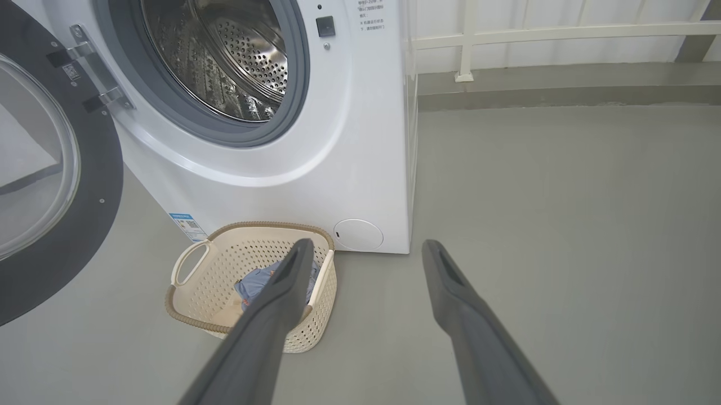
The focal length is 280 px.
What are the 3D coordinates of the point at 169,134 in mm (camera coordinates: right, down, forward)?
(-340, -127, 499)

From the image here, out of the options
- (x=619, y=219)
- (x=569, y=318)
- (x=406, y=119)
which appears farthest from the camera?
(x=619, y=219)

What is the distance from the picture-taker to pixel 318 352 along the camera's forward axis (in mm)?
484

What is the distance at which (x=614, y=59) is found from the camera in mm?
1004

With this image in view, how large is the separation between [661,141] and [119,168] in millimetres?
1265

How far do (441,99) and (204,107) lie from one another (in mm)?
797

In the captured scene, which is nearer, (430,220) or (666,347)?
(666,347)

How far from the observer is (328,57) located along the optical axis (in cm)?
35.3

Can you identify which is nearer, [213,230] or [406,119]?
[406,119]

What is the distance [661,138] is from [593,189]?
33.5cm

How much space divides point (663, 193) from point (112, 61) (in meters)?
1.105

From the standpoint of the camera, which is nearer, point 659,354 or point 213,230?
point 659,354

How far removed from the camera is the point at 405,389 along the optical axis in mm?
421

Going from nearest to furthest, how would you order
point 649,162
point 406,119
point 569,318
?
point 406,119 → point 569,318 → point 649,162

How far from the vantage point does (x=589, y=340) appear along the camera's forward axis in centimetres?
42.3

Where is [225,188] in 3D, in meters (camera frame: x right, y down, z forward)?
(-0.257, -0.031, 0.543)

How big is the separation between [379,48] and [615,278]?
0.563 metres

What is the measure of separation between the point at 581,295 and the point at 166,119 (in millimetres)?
783

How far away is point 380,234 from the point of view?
55.1cm

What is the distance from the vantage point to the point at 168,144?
1.682ft

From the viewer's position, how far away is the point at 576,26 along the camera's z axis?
904 millimetres

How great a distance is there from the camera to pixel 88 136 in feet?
1.325

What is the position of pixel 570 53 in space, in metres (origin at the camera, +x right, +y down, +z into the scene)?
(0.805, -0.574, 1.021)
